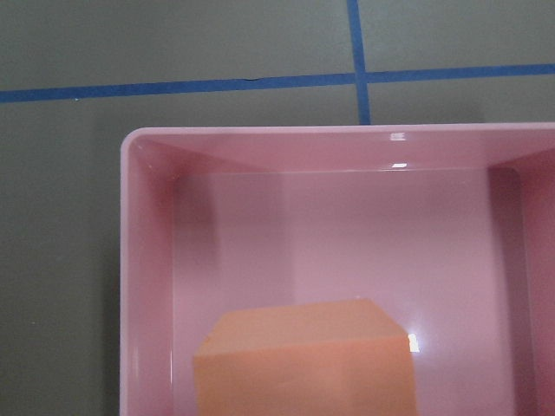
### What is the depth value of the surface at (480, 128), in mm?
around 247 mm

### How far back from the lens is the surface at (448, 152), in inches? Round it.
around 12 in

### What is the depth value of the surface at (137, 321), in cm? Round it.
around 25 cm

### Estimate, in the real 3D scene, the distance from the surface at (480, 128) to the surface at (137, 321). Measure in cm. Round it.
around 24 cm

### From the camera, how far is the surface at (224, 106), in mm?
around 352 mm

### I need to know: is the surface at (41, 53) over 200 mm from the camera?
yes

